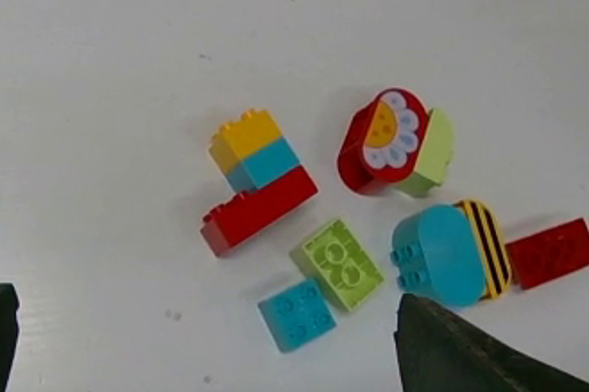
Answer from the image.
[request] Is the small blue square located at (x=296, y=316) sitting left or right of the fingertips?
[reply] Should be right.
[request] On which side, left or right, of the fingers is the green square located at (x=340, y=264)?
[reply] Right, judging by the image.
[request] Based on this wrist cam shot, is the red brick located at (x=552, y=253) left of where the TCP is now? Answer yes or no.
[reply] no
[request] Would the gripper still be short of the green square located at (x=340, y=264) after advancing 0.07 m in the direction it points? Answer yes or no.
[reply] yes
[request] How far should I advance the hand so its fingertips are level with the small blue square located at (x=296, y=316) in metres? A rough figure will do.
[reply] Approx. 0.13 m.
